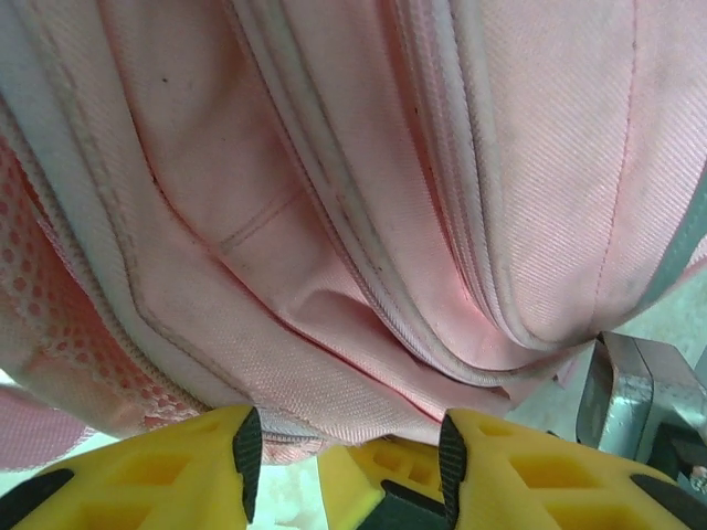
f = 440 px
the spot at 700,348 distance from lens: 58.1 centimeters.
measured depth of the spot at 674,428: 10.5 centimeters.
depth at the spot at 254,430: 8.9 centimeters.
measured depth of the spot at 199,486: 6.1 centimeters.
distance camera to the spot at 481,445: 7.3 centimeters.
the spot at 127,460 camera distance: 6.9 centimeters.
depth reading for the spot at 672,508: 5.6 centimeters.
